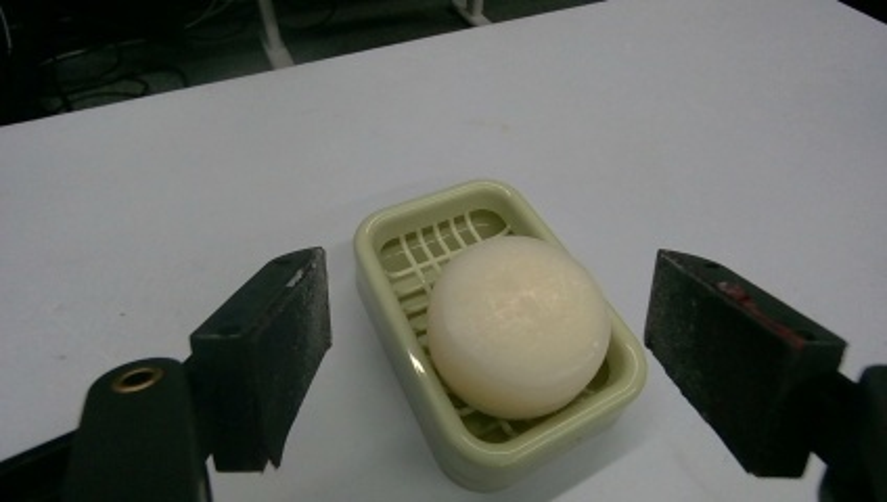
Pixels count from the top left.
**Question:** In the picture, does the path from the pale green soap dish located at 488,448 to the round cream soap bar go down or up?
**Answer:** up

**Question:** Does the width of the round cream soap bar fall short of 50 mm? Reply YES or NO.
**Answer:** NO

